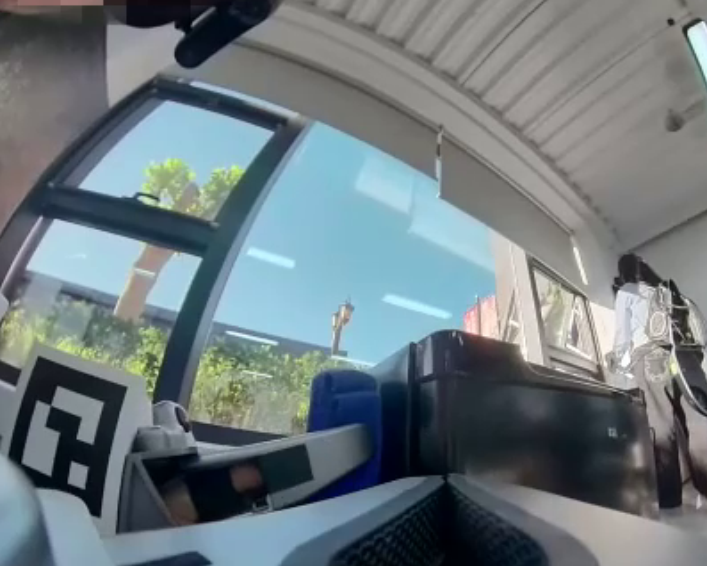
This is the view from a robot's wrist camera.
How far does pixel (547, 292) lie from the point of view of this shot? Write numbers in words.
=> one hundred sixty-nine centimetres
For the log: distance between pixel (556, 291) and pixel (524, 234)? Write numbers in words.
=> fifty-four centimetres
Depth reading at pixel (561, 134)? Write numbers in words.
=> one hundred ninety centimetres
What is the Euclidean distance between pixel (547, 292) and pixel (681, 287)? Write numbers in words.
=> one hundred ninety-three centimetres
